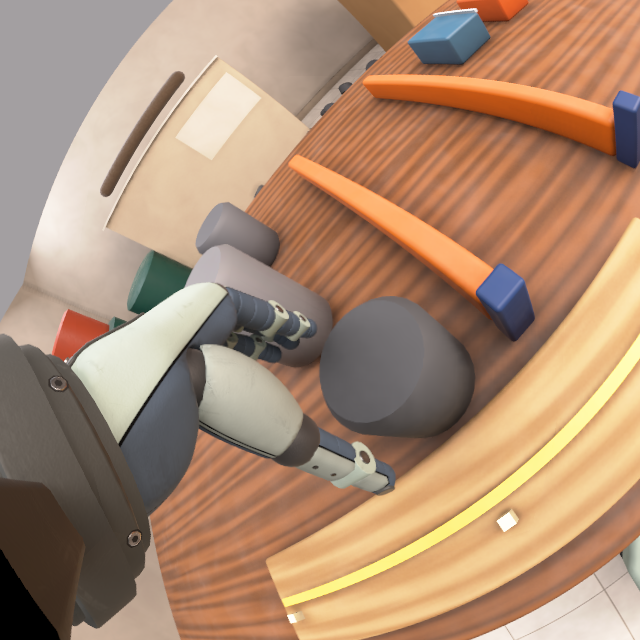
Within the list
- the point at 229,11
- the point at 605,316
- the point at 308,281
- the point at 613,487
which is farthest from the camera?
the point at 229,11

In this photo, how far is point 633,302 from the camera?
110 millimetres

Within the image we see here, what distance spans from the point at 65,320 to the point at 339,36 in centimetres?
348.8

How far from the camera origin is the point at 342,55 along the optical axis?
2341 mm

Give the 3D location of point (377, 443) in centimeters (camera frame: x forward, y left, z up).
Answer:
(22.7, -4.5, -9.6)

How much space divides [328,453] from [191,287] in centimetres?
7.6

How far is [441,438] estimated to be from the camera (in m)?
0.19

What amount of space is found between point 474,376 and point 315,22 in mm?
3443

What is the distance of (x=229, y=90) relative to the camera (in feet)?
5.37

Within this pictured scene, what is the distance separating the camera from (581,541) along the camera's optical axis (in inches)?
3.98

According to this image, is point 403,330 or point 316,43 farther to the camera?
point 316,43

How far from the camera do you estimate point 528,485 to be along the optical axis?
0.12 meters

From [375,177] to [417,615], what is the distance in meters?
0.41

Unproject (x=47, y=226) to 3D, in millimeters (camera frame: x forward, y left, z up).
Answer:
(2180, 2745, 942)

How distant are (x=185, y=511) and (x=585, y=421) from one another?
0.50 metres

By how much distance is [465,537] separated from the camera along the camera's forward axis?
13.5 centimetres

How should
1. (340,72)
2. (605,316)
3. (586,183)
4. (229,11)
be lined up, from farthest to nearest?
(340,72)
(229,11)
(586,183)
(605,316)

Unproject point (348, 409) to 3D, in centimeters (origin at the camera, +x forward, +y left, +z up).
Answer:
(16.0, -1.5, -4.8)

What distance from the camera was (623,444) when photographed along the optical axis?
0.09 metres

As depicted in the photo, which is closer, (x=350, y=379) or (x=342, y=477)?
(x=342, y=477)

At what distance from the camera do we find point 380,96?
1.265 feet

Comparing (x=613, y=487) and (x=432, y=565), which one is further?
(x=432, y=565)

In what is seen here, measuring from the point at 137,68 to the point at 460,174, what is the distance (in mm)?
3069
